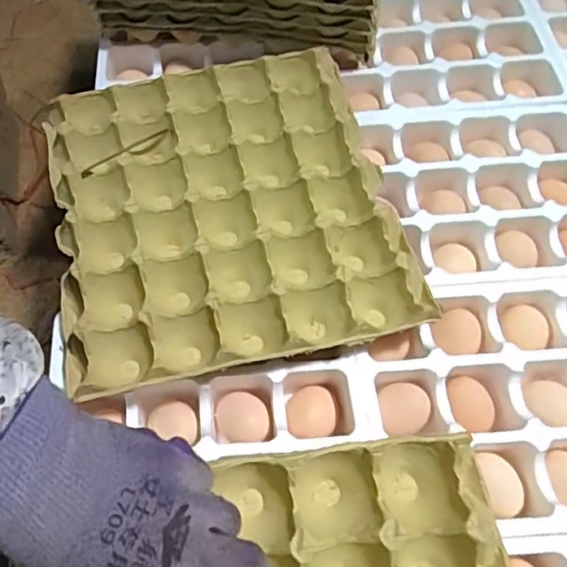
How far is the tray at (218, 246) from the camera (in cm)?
50.9
